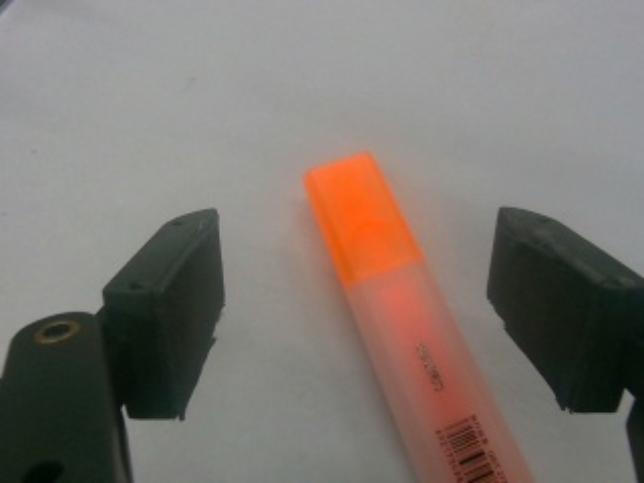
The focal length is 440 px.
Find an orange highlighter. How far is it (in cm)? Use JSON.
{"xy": [457, 439], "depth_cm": 10.3}
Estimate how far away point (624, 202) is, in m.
0.15
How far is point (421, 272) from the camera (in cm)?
12.0
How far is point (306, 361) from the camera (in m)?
0.13
